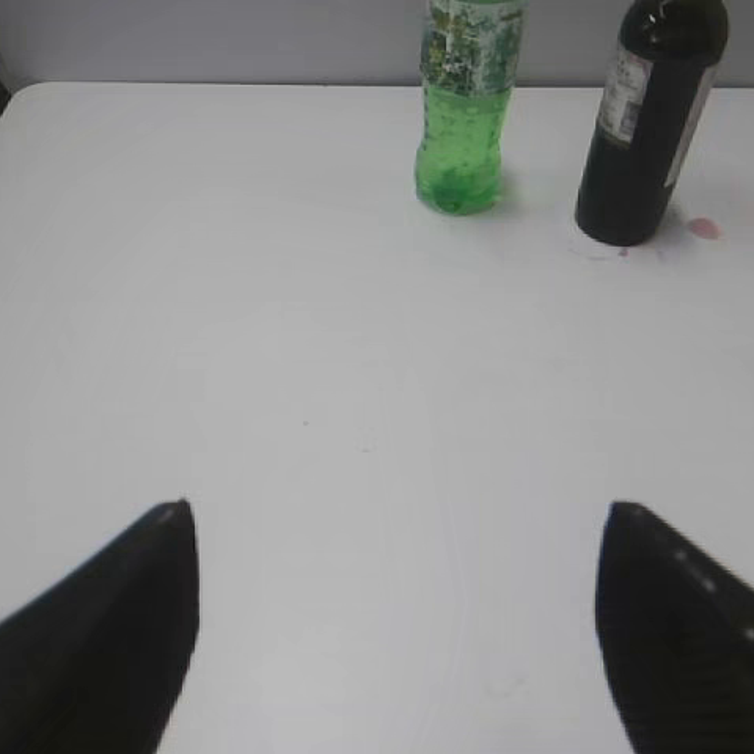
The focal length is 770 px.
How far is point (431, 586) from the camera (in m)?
0.359
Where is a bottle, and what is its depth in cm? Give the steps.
Position in the image: (673, 40)
Endpoints: (602, 101), (692, 131)
Apparent size = √((692 - 602)² + (131 - 101)²) = 95 px
True size ≈ 5.8 cm
Depth = focal length · true size / apparent size = 770 · 5.8 / 95 = 47.0 cm
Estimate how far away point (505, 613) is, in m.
0.351
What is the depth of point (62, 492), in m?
0.393
